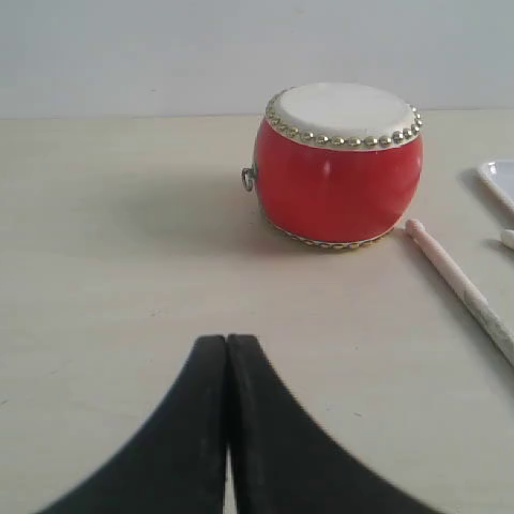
Prompt: left or right of the gripper, the red drum? Return JSON.
Response: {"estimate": "right"}

Prompt: Would a 100 millimetres advance of the TCP along its approach vector fall short of the red drum? Return JSON.
Response: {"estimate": true}

